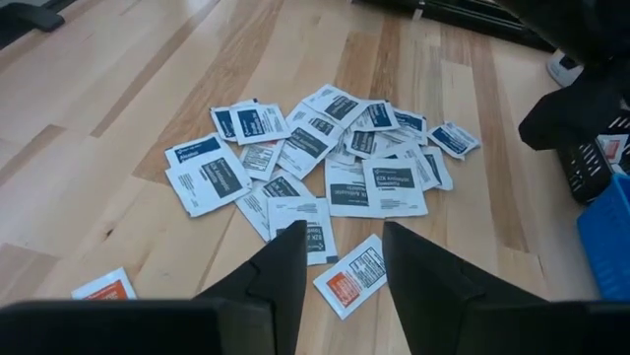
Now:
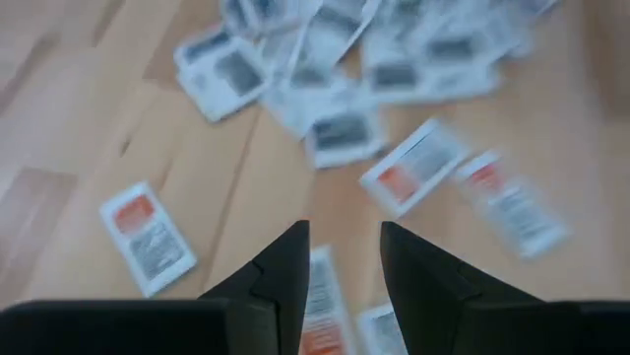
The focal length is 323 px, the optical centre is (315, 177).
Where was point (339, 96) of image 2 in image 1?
[302, 205]
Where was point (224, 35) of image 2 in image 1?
[213, 143]
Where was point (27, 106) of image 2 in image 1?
[21, 185]
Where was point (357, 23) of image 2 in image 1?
[325, 145]
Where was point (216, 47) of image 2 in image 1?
[204, 152]
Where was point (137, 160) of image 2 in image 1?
[118, 246]
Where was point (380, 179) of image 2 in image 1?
[330, 283]
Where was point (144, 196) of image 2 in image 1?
[119, 283]
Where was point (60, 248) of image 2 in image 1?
hidden
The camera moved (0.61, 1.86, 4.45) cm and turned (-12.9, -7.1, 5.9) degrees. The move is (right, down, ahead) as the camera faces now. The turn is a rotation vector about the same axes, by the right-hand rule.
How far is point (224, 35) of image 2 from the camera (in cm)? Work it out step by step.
Same point in image 1: (213, 143)
Lens distortion: small
Corrected for the turn = (213, 143) rotated by (12.9, 7.1, -5.9) degrees = (245, 78)
Shift in y = 78 - 35 = 43 px
Pixels from centre = 78 - 177 = -99 px
Depth = (focal length * move down - pixels from centre * move ahead) / shift = (323 * 1.86 - (-99) * 4.45) / 43 = (600.78 - (-440.55)) / 43 = 1041.33 / 43 = 24.2 cm
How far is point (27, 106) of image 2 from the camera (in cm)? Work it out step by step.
Same point in image 1: (21, 185)
Lens distortion: small
Corrected for the turn = (21, 185) rotated by (12.9, 7.1, -5.9) degrees = (83, 140)
Shift in x = 83 - 27 = 56 px
Pixels from centre = 83 - 315 = -232 px
Depth = (focal length * move right - pixels from centre * move ahead) / shift = (323 * 0.61 - (-232) * 4.45) / 56 = (197.03 - (-1032.4)) / 56 = 1229.43 / 56 = 22.0 cm
